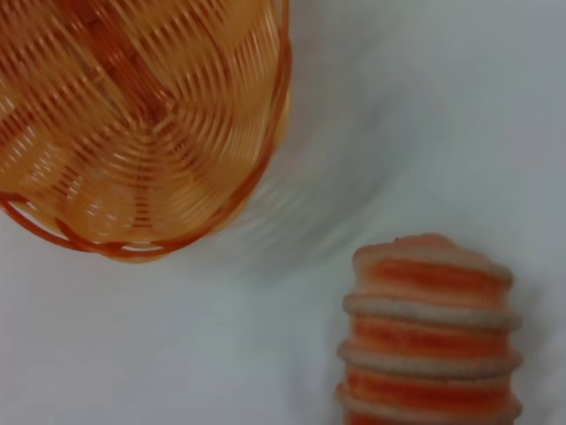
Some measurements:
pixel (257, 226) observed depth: 21 cm
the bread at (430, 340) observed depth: 16 cm
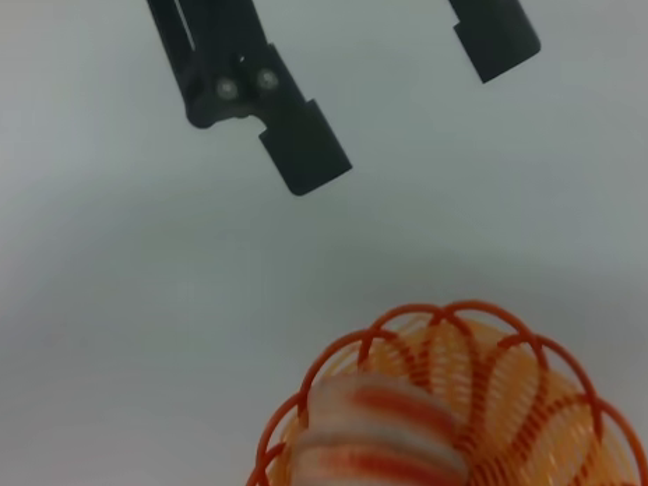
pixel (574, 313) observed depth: 33 cm
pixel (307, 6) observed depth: 40 cm
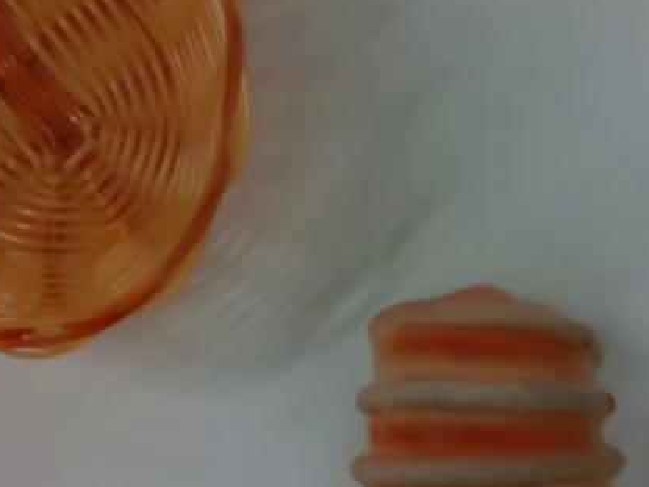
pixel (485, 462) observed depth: 19 cm
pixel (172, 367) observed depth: 24 cm
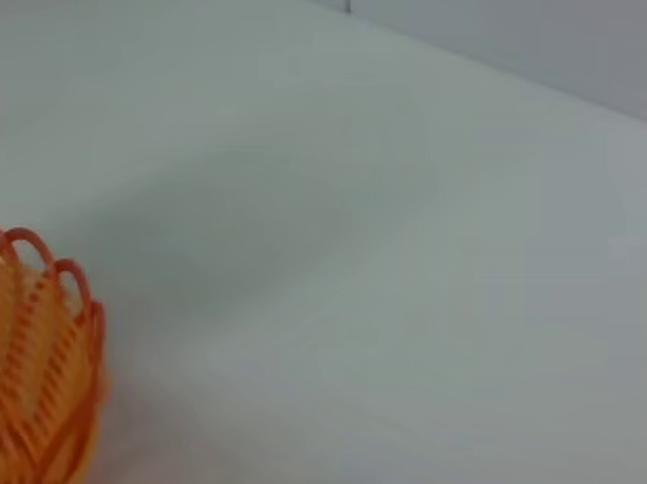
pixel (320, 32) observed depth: 60 cm
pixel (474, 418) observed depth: 37 cm
